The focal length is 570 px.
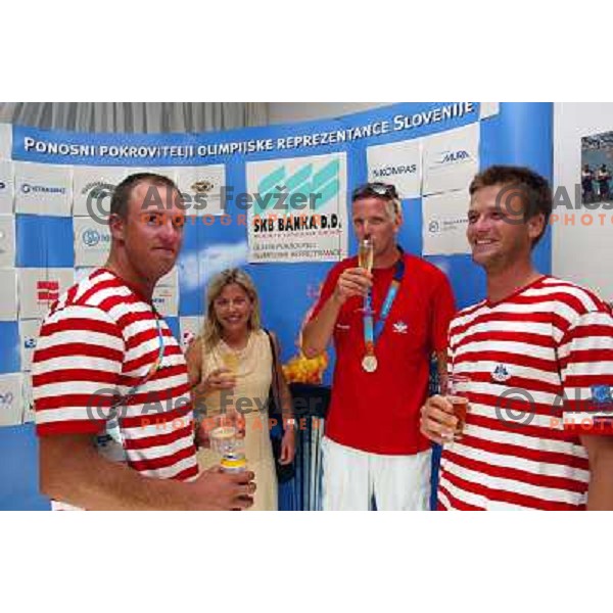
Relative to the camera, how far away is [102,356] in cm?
132

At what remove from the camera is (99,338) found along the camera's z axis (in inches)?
51.6

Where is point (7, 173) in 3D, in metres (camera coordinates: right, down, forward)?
(-1.05, -0.47, 2.02)

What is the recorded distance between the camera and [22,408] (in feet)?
6.92

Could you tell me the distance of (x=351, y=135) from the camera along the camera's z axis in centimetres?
203

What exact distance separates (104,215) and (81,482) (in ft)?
3.30

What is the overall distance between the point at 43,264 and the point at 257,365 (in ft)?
2.77

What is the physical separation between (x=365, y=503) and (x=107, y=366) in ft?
3.55

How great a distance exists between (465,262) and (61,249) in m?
1.41

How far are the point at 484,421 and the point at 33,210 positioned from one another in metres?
1.66

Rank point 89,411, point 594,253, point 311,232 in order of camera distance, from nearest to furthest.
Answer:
point 89,411
point 594,253
point 311,232

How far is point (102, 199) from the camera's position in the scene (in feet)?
6.59

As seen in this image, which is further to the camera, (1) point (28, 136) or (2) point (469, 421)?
(1) point (28, 136)

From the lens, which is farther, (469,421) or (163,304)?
(163,304)

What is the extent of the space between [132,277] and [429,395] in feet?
3.50

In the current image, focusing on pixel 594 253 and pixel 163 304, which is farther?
pixel 163 304

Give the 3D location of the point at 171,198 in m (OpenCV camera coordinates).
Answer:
(-0.37, -0.30, 1.59)

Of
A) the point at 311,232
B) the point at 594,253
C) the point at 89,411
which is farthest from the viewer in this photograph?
the point at 311,232

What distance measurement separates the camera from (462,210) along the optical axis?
1.89 m

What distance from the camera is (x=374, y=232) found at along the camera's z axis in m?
1.92

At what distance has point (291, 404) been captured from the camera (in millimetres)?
2176

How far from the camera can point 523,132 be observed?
68.4 inches

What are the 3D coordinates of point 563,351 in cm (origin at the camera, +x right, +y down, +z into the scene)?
(61, 11, 137)
